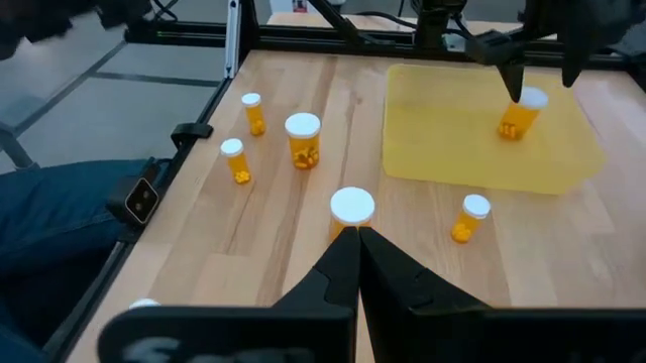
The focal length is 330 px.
What depth does the camera see pixel (224, 275) at?
Pixel (224, 275) has a depth from the camera of 356 mm.
Which is farther away in this picture, pixel (62, 300) or pixel (180, 66)?
Checking pixel (62, 300) against pixel (180, 66), the farther from the camera turns out to be pixel (180, 66).
What distance separates pixel (392, 208) from the camera?
The depth of pixel (392, 208) is 411 mm.
Out of pixel (193, 152) and pixel (453, 26), which one is the farther away?
Checking pixel (193, 152) against pixel (453, 26), the farther from the camera turns out to be pixel (453, 26).
